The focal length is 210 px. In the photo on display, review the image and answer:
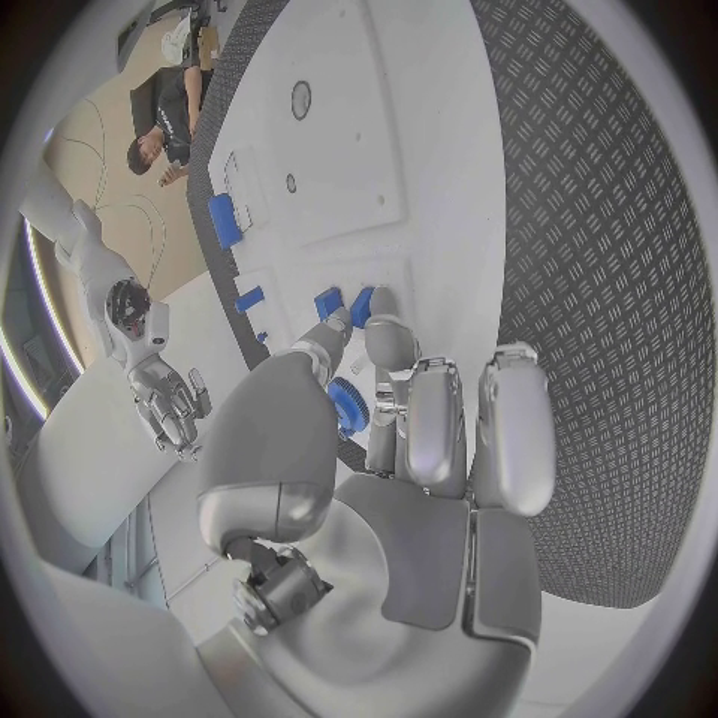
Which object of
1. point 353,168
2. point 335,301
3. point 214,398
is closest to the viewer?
point 353,168

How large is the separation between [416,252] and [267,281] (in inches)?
7.30

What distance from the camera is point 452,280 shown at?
9.7 cm

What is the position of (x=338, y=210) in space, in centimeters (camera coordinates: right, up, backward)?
(-1.5, 7.6, -11.4)

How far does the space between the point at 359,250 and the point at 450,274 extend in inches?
2.38

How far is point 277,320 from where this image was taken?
245 millimetres

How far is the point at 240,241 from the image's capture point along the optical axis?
251mm

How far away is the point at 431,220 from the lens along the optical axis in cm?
8.9

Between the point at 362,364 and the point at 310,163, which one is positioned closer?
the point at 310,163

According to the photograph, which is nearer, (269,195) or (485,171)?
(485,171)

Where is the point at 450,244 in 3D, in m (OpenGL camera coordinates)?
(0.044, 0.046, -0.089)

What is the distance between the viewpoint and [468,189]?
71 millimetres

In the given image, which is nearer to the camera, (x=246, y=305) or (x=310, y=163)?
(x=310, y=163)

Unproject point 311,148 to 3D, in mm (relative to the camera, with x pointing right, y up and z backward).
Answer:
(-32, 110, -102)

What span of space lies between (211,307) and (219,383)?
59.8 cm

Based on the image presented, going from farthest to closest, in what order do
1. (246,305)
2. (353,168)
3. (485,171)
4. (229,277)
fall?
1. (229,277)
2. (246,305)
3. (353,168)
4. (485,171)

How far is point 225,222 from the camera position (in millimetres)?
211

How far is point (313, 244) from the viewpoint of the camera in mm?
150

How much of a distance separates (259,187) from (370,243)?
13.6 cm

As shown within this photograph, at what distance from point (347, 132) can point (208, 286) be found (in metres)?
1.991

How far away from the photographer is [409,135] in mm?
73

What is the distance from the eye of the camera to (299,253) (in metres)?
0.169
